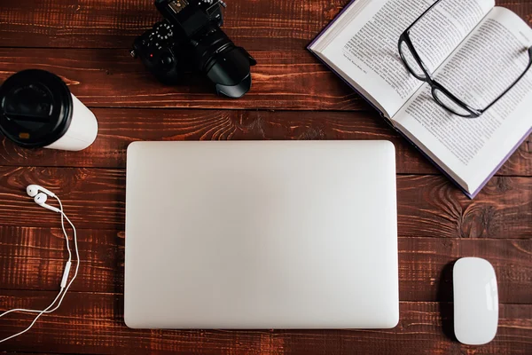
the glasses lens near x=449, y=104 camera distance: 35.8 inches
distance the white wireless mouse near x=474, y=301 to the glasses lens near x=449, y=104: 10.2 inches
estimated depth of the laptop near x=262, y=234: 33.4 inches
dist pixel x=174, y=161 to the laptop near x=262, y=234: 5.7 inches
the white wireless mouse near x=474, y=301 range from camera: 35.1 inches
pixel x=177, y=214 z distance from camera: 33.6 inches
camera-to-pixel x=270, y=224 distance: 33.4 inches
